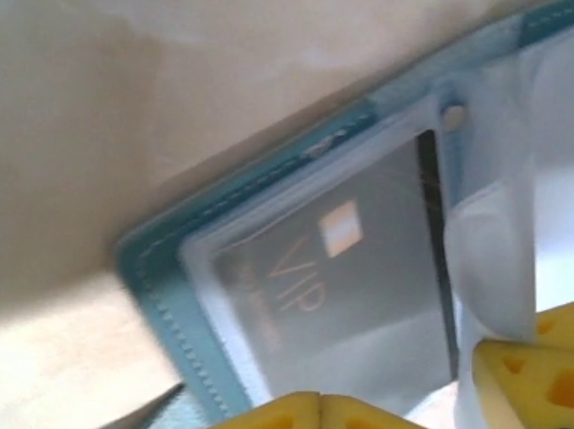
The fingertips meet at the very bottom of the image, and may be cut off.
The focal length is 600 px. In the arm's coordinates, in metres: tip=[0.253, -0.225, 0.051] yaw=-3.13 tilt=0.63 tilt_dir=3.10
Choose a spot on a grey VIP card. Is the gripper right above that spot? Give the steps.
Grey VIP card: at (336, 289)
Spot straight below the gripper: (215, 311)
Gap right in the image ~ 0.029 m
Gap up in the image ~ -0.005 m (as if seen from straight overhead; perspective puts the point's pixel above the landing spot)
Image right, in the arm's axes = (cos(yaw), sin(yaw)) = (cos(-3.13), sin(-3.13)) = (-1.000, -0.012)
Image up, in the arm's axes = (-sin(yaw), cos(yaw)) = (0.012, -1.000)
Move = gap right * image right + gap up * image up = 0.029 * (-1.000, -0.012) + (-0.005) * (0.012, -1.000) = (-0.029, 0.005) m
Target = tip + move = (0.253, -0.225) + (-0.029, 0.005) = (0.224, -0.220) m
Distance to move = sqrt((-0.029)**2 + 0.005**2) = 0.029 m
Lined up (within 0.02 m)? 0.029 >= 0.02, so no
